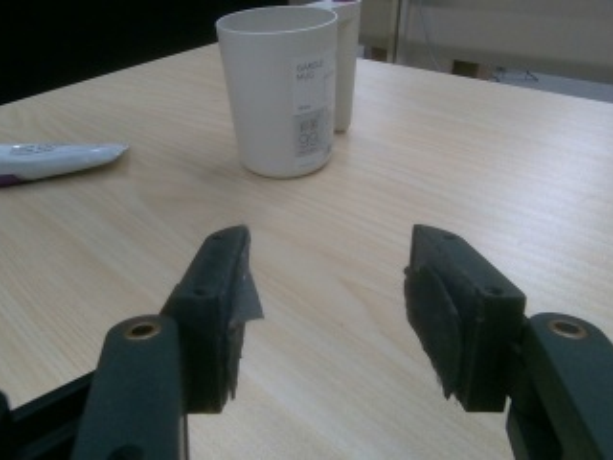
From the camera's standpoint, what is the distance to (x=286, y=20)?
279 millimetres

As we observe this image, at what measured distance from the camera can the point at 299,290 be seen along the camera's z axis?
20.6cm

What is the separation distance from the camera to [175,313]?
0.233 feet

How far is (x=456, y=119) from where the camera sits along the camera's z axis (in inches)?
14.29

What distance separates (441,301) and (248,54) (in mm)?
199

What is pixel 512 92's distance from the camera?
41.3 cm

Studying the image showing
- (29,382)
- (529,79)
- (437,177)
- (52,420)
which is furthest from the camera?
(529,79)

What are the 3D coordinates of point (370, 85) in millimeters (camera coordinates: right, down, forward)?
(67, -152, 440)

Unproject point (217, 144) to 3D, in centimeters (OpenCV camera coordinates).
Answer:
(-7.2, -6.9, 33.5)

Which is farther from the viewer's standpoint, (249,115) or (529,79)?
(529,79)

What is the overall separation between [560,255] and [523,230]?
0.94 inches

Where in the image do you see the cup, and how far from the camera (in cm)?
(284, 91), 24.5 cm

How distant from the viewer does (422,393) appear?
0.161 meters

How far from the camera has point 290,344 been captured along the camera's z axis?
0.180 m

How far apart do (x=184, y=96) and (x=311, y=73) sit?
22.5 centimetres

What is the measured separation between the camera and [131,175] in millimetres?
299

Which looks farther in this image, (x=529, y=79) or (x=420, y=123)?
(x=529, y=79)

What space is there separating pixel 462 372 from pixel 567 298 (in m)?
0.154
